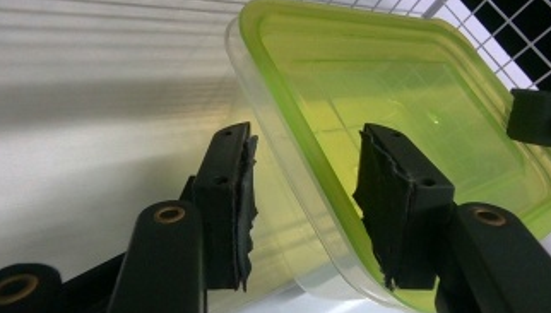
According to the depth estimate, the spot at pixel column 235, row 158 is 3 in from the camera.
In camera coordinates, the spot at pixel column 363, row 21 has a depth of 7 in.
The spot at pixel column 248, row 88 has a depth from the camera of 4 in.
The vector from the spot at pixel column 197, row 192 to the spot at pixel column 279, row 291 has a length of 3 in.
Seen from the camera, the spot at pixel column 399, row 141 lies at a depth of 4 in.
